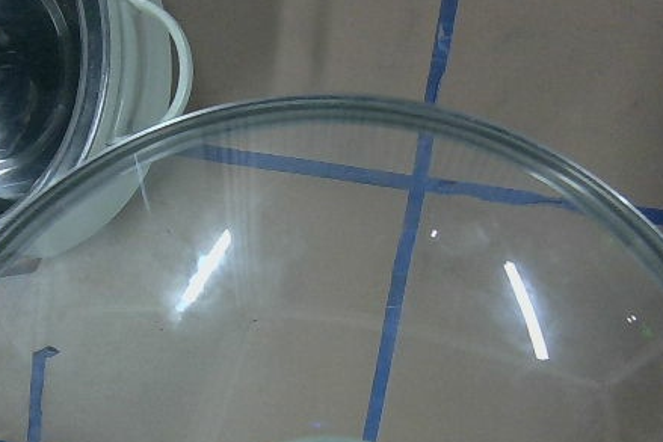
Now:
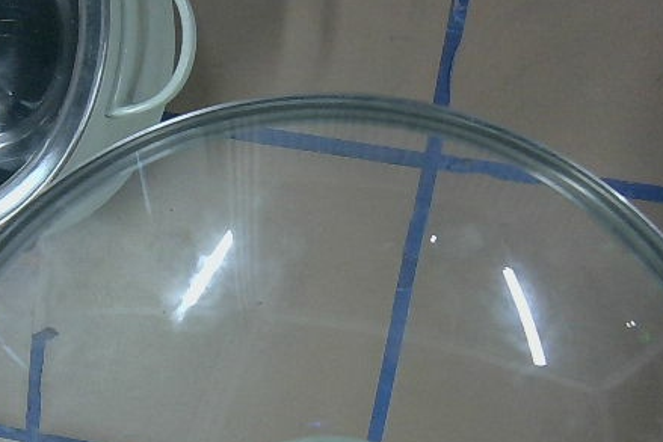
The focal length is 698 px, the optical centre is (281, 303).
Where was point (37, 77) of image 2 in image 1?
[38, 105]
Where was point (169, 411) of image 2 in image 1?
[167, 426]
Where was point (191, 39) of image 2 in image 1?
[187, 72]
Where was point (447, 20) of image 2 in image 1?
[432, 49]
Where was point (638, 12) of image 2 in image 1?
[614, 41]
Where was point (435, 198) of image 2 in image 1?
[423, 219]
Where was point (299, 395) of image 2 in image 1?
[294, 410]
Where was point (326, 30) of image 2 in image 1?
[317, 59]
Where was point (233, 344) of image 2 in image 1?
[229, 361]
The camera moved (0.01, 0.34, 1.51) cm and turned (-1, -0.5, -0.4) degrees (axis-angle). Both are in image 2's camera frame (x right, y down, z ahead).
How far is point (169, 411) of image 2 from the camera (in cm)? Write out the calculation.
Same point in image 1: (167, 426)
Lens distortion: small
Without the rotation = (167, 426) rotated by (1, 0.5, 0.4) degrees = (173, 413)
Shift in x = 173 - 169 = 4 px, too small to triangulate
Estimated depth ≈ 47.8 cm
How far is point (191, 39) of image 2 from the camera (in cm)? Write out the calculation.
Same point in image 1: (187, 72)
Lens distortion: small
Without the rotation = (187, 72) rotated by (1, 0.5, 0.4) degrees = (194, 58)
Shift in y = 58 - 39 = 19 px
Pixels from centre = 58 - 303 = -245 px
Depth = (focal length × move down - pixels from centre × move ahead) / shift = (698 × 0.34 - (-245) × 1.51) / 19 = (237.32 - (-369.95)) / 19 = 607.27 / 19 = 32.0 cm
